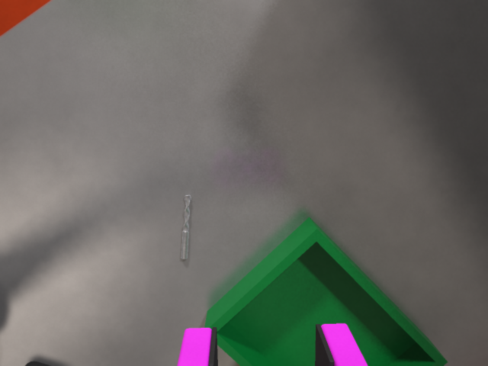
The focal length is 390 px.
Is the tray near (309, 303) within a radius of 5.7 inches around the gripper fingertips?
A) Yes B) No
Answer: B)
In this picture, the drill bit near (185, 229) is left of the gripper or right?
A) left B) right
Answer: A)
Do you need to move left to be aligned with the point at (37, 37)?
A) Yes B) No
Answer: A)
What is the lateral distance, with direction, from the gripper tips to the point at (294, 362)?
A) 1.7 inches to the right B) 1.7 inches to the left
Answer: A)
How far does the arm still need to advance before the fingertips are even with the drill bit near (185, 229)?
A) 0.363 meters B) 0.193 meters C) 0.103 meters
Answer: B)
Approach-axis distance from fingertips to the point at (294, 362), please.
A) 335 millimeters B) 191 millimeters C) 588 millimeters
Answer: B)
